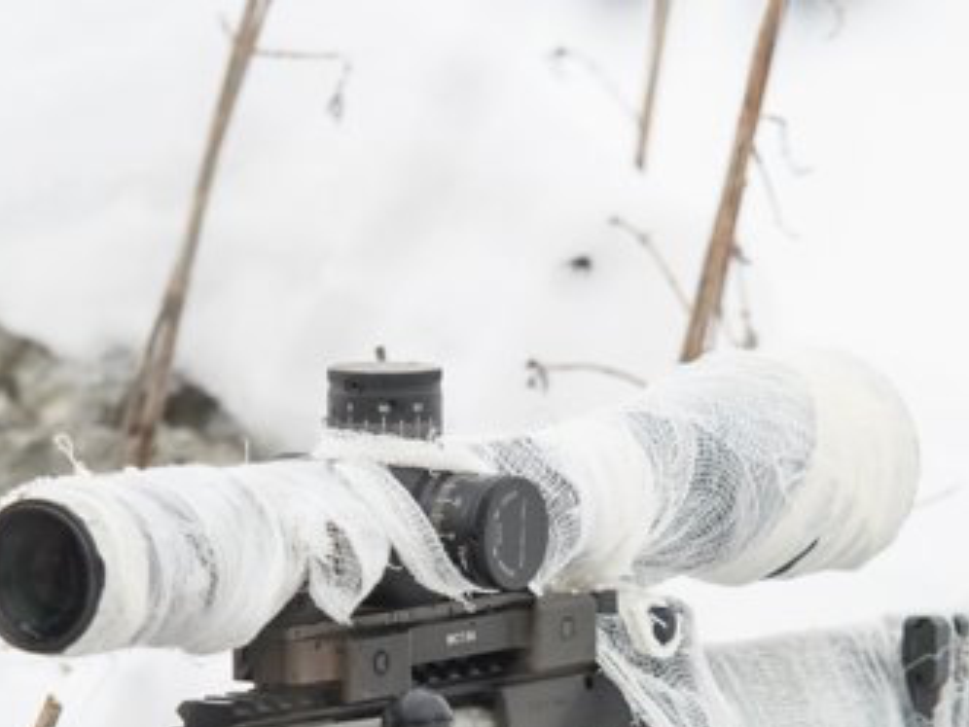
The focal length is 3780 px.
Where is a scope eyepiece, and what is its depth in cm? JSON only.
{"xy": [39, 576], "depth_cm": 105.9}
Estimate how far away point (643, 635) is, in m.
1.214
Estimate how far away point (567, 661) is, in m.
1.192
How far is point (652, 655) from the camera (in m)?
1.226
